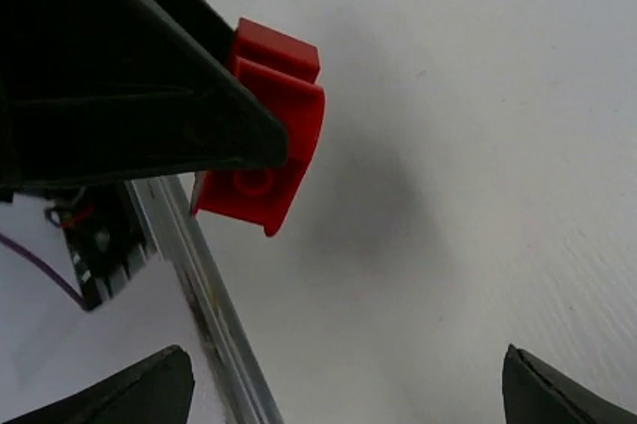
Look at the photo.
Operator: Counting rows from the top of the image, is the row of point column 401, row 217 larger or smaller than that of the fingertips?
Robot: Smaller.
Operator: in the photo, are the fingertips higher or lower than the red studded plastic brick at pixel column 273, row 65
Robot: Lower.
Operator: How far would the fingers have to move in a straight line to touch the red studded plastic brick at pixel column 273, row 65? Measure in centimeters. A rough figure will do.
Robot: 13 centimeters.
